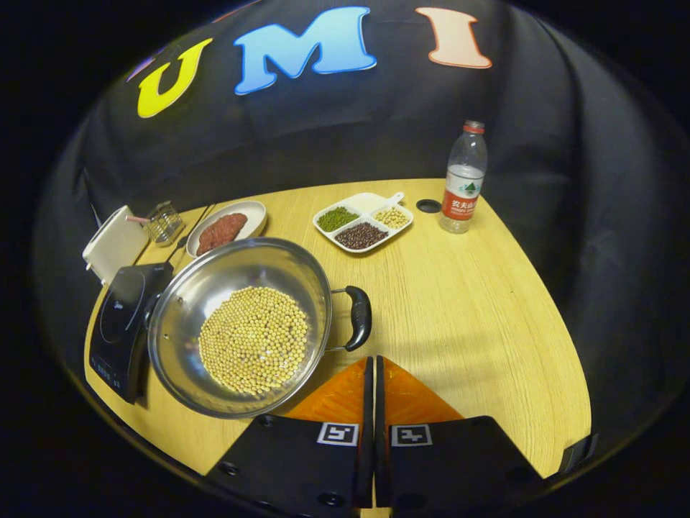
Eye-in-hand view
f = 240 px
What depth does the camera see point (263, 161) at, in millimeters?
569 mm

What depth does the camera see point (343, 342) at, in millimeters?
258 mm

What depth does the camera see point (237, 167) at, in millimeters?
581 mm

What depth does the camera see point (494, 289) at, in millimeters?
269 mm

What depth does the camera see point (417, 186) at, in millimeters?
542 mm

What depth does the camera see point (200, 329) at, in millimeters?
281 mm

